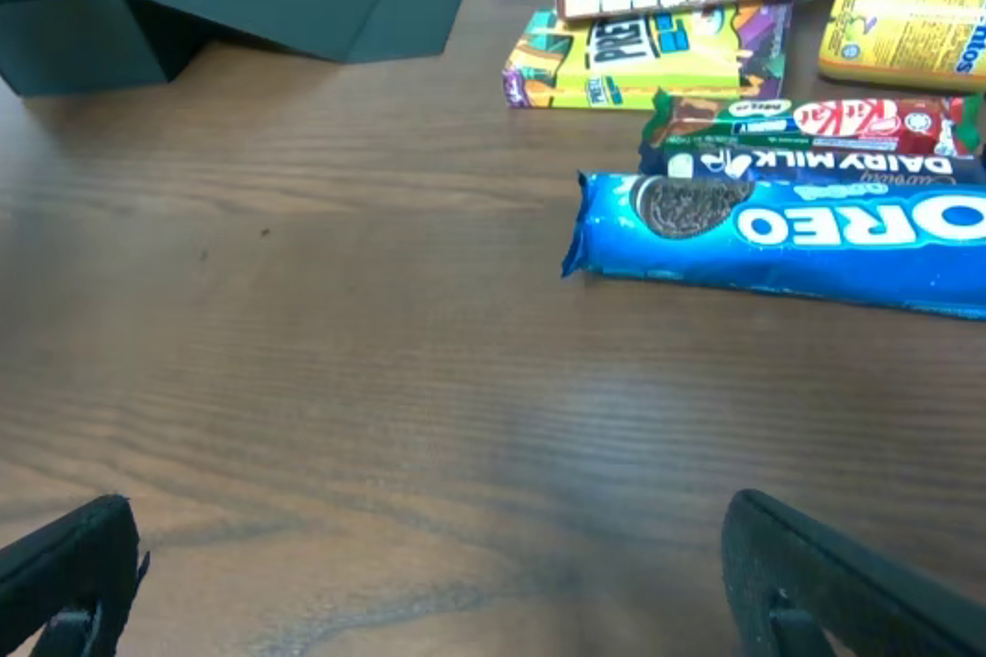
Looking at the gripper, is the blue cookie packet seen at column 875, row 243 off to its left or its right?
Right
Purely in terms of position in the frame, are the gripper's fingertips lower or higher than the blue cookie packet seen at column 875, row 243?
Lower
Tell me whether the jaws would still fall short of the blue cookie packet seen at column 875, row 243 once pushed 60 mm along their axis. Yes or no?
Yes
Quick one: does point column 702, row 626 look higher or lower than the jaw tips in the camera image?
Lower
